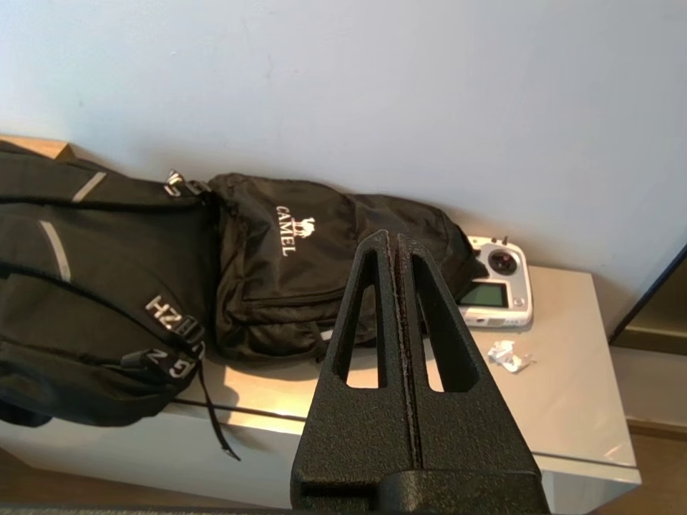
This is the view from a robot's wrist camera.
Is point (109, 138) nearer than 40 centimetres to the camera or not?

nope

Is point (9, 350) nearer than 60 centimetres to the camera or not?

yep

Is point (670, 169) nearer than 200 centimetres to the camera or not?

yep

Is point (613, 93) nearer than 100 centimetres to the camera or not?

yep

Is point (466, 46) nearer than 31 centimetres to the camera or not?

nope

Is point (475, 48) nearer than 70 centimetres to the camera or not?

yep

